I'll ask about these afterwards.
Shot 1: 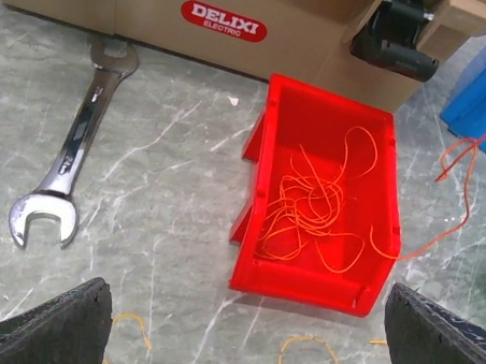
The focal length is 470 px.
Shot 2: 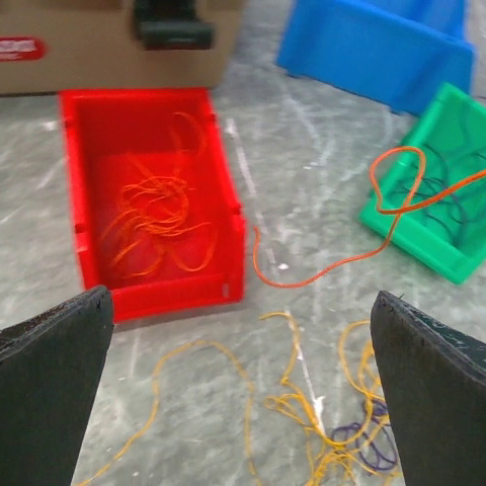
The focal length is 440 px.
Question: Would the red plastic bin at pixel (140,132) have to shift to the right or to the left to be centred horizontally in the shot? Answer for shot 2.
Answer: right

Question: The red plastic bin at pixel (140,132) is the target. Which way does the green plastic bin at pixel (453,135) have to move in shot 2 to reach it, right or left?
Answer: left

